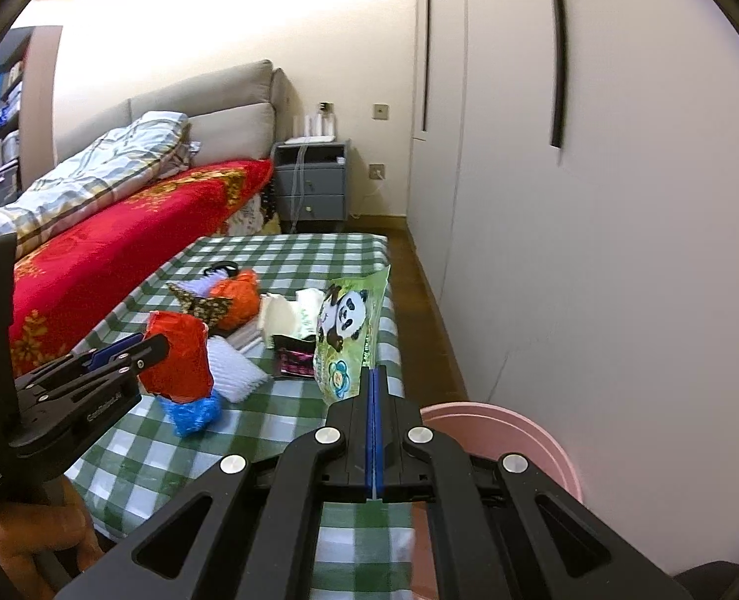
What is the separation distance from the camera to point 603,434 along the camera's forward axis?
0.700 ft

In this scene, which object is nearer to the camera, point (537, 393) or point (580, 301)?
point (580, 301)

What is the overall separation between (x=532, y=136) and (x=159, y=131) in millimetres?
1382

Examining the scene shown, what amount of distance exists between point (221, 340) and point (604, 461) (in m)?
0.444

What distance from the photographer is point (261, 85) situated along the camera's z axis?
1105mm

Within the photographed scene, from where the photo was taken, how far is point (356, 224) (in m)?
1.680

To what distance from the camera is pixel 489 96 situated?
467mm

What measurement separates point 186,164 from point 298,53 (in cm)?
82.8

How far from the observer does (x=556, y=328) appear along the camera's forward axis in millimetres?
322

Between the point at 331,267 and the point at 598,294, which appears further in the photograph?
the point at 331,267

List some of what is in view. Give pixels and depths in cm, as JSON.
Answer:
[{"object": "green panda pouch", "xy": [348, 335], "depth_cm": 19.4}, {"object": "pink bin", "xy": [521, 433], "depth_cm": 31.3}, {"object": "blue bag", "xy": [195, 414], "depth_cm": 24.6}]

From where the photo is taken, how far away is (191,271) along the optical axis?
554 mm

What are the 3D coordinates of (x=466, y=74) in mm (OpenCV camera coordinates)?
(237, -558, 568)

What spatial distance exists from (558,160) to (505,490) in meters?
0.382

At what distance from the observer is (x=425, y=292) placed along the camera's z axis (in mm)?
1129

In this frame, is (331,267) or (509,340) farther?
(331,267)

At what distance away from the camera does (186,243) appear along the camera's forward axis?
2.103 ft

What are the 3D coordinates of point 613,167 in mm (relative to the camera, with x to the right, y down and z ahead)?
(237, -130, 202)
